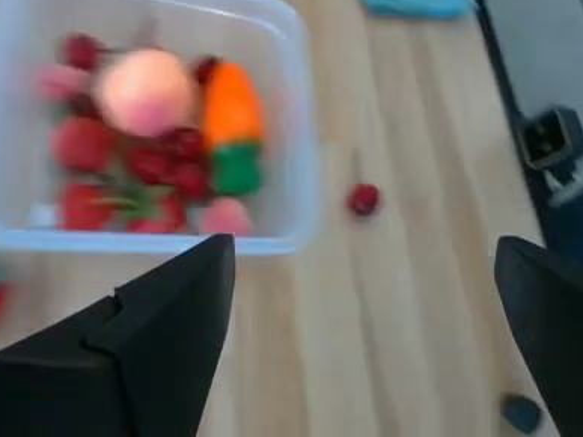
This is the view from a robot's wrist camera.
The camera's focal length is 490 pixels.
Question: How far must I push the gripper forward so the fingertips line up with the pink-orange ball located at column 146, row 92?
Answer: 7.2 inches.

Question: What vertical offset, in the gripper frame, lies between the pink-orange ball located at column 146, row 92 and the gripper's approach axis?
Answer: 0.1 inches up.

Question: So is the pink-orange ball located at column 146, row 92 left of the fingers, or right of them?
Answer: Left.

